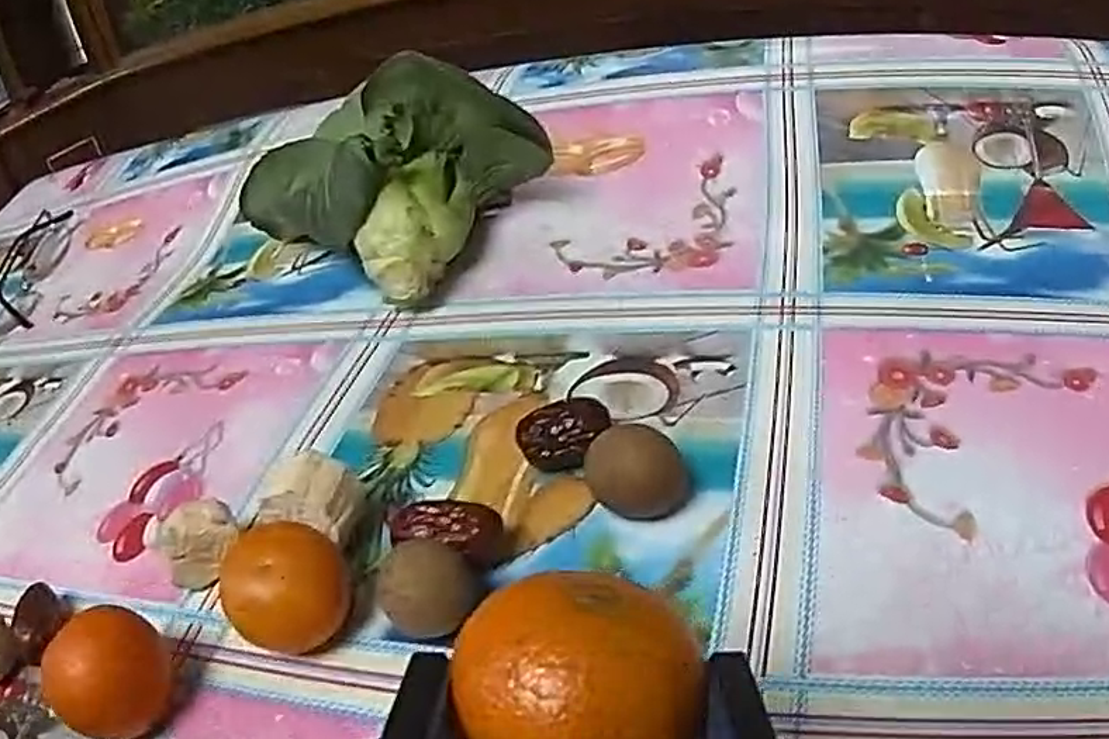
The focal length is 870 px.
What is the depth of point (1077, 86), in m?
0.29
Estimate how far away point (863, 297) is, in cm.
25.7
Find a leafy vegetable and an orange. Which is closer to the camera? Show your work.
Leafy vegetable: pixel (389, 185), depth ~ 29.1 cm
Orange: pixel (577, 674), depth ~ 10.0 cm
Comparison: 10.0 < 29.1
Answer: orange
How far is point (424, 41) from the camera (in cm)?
103.2
